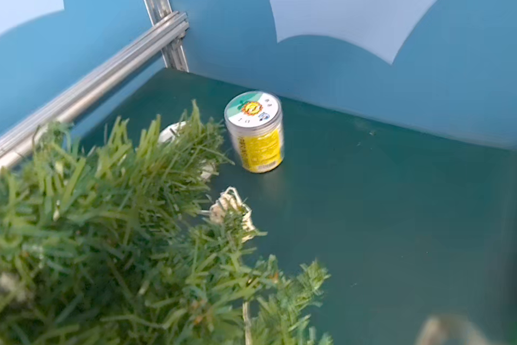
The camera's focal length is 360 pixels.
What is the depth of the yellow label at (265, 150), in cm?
53.1
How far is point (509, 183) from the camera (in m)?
0.51
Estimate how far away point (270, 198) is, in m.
0.51
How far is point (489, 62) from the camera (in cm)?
51.6
